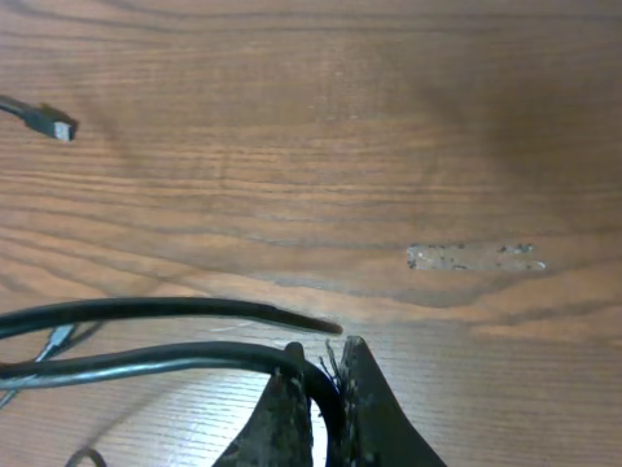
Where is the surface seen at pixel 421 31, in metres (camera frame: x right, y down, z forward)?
(0.073, -0.133, 0.274)

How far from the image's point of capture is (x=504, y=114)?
26.0cm

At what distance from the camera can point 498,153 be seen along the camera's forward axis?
0.849ft

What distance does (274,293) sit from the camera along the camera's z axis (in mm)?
281

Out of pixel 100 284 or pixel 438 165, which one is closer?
pixel 438 165

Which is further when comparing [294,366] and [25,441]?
[25,441]

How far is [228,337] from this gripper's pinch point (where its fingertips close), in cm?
20.1

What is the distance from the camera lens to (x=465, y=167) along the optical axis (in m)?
0.26

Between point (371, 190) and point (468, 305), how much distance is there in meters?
0.09

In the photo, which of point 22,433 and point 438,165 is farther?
point 22,433

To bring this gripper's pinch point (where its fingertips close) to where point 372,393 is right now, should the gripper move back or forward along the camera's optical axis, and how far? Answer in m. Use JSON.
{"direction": "back", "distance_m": 0.025}

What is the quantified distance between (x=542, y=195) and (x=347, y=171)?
0.395ft

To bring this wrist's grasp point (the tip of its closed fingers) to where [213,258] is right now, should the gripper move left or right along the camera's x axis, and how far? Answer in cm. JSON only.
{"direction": "left", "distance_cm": 6.9}

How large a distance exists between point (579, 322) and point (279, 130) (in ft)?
0.73

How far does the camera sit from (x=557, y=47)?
0.26 meters

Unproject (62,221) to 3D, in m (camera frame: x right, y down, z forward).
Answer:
(-0.187, -0.009, 0.320)

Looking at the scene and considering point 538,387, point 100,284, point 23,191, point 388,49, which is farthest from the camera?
point 23,191

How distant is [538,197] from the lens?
25.2 centimetres

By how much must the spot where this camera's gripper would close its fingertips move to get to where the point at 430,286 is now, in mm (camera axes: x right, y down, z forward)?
(73, -2, 166)

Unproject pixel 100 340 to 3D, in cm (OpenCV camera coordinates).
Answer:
(-15.2, 7.7, 30.5)

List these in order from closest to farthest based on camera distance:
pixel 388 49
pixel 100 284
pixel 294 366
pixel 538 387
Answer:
1. pixel 294 366
2. pixel 538 387
3. pixel 388 49
4. pixel 100 284

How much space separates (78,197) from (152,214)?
6.4 cm

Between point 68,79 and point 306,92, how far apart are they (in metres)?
0.19

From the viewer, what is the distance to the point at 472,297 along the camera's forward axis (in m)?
0.26

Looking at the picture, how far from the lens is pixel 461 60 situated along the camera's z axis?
268mm

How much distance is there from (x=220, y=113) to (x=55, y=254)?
16.5 cm

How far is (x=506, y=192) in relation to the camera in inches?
10.08
